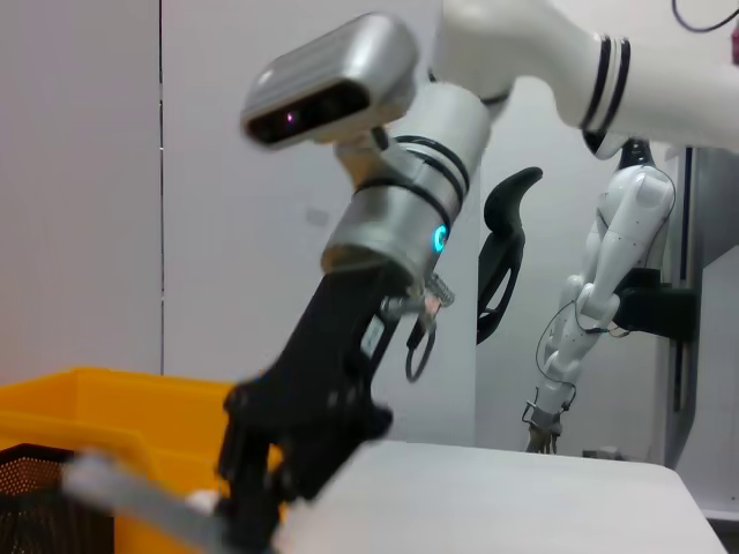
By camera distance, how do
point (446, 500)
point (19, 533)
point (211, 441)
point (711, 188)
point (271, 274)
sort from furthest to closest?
1. point (711, 188)
2. point (271, 274)
3. point (446, 500)
4. point (211, 441)
5. point (19, 533)

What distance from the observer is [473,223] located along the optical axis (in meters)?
0.85

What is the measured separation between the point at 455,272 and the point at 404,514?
1.097 ft

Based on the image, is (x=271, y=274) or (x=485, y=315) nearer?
(x=271, y=274)

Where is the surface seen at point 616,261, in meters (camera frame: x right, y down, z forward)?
(0.638, -0.047, 1.775)

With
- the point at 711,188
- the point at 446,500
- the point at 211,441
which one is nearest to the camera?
the point at 211,441

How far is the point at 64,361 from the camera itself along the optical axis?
0.69m

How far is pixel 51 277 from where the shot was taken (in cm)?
67.0

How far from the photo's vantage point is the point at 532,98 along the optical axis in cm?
239.1

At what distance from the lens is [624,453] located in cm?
242.5

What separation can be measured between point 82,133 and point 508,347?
200.5 centimetres

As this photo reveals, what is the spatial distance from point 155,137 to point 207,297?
0.669ft

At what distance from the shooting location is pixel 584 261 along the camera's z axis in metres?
2.10

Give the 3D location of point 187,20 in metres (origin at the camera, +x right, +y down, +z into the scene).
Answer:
(-0.209, -0.314, 0.855)

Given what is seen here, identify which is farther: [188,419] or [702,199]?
[702,199]

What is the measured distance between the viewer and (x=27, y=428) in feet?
1.51

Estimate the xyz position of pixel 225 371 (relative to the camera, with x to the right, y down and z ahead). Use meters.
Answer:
(-0.171, 0.115, 0.885)

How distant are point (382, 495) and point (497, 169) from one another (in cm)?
193.6

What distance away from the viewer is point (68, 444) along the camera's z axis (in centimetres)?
44.8

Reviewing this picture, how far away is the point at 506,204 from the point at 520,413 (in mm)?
889

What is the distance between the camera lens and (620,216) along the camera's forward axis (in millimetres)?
1776

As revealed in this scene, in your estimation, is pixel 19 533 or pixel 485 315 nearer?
pixel 19 533

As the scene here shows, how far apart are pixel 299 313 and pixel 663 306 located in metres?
1.28
